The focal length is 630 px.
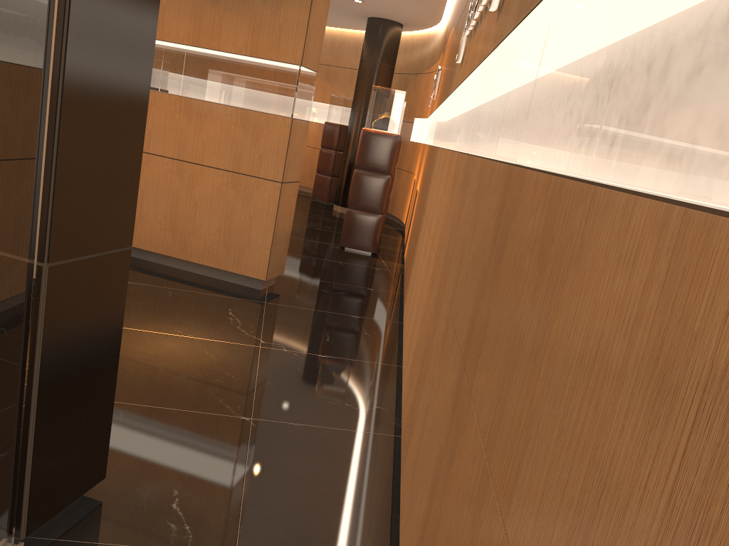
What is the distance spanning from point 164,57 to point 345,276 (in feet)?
8.64

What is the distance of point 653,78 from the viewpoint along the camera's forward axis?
0.72 meters

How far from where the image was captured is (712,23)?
597 millimetres

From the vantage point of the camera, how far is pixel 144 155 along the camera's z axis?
5.35 meters

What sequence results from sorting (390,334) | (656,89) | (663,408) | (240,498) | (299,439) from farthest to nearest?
(390,334), (299,439), (240,498), (656,89), (663,408)

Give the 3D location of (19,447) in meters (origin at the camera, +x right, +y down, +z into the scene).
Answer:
(-1.02, 0.52, 1.86)

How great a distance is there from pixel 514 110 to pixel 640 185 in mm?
1021

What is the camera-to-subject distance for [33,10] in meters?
1.51

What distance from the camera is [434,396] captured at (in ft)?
6.74

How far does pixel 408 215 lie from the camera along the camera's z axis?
9.65 metres

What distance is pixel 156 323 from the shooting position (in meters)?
4.12

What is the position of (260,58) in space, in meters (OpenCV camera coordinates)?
(-0.82, -1.69, 4.96)

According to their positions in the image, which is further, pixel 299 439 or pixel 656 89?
pixel 299 439

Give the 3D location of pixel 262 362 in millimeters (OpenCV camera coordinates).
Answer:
(-618, 540, 3819)

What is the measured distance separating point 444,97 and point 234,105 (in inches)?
73.4

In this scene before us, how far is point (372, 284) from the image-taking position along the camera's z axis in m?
6.32

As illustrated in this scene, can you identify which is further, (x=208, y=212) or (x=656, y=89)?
(x=208, y=212)

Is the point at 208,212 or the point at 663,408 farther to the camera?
the point at 208,212

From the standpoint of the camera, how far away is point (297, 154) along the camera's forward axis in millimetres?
5266

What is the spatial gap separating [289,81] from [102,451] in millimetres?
3447

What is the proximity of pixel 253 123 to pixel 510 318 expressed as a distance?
426cm

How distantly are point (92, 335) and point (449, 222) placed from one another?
1502mm

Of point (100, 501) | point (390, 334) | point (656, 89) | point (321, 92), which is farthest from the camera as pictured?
point (321, 92)
